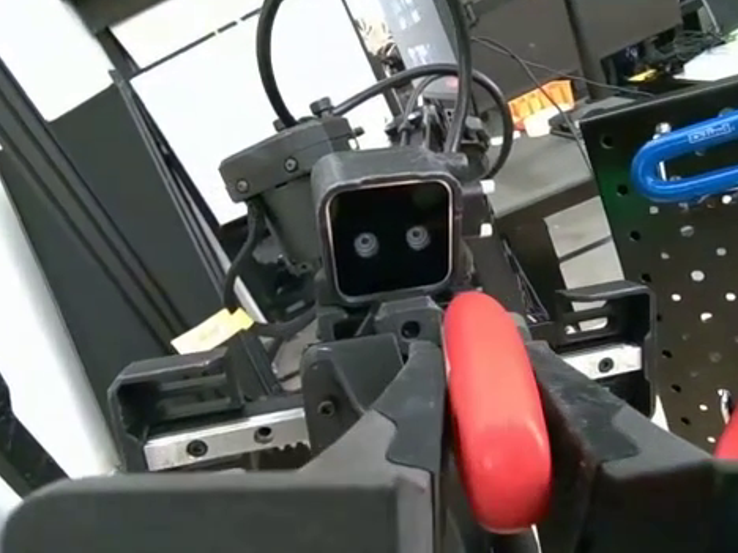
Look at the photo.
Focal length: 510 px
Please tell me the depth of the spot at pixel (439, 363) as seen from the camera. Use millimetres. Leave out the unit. 92
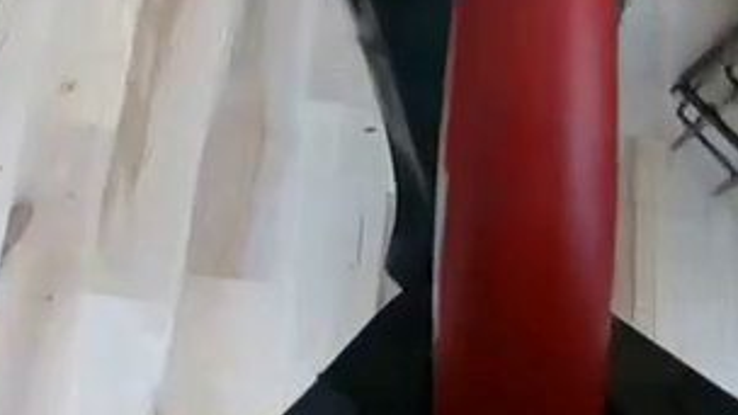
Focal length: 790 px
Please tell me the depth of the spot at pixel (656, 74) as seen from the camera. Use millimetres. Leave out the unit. 378
